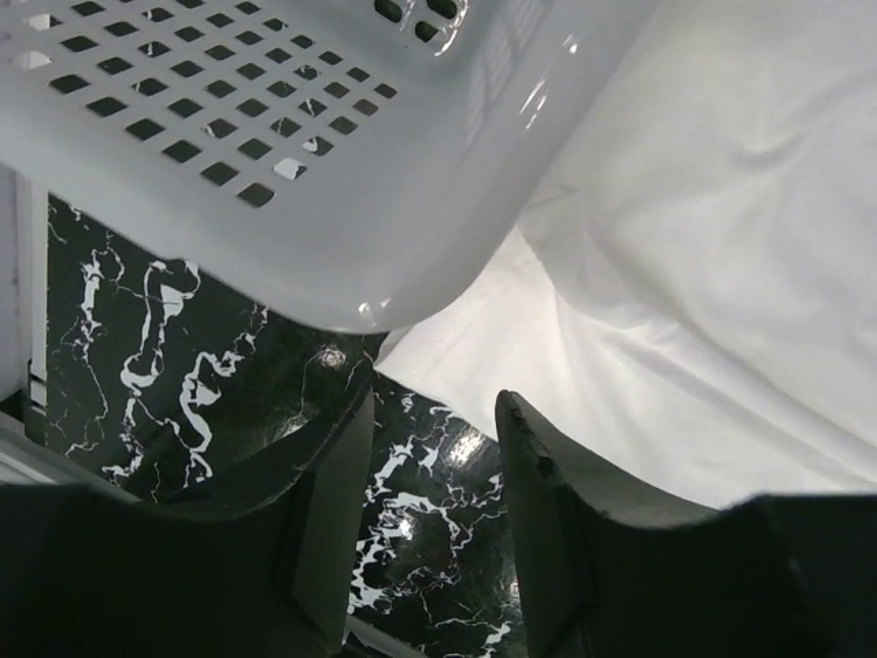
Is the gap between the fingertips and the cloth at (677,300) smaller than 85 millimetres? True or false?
False.
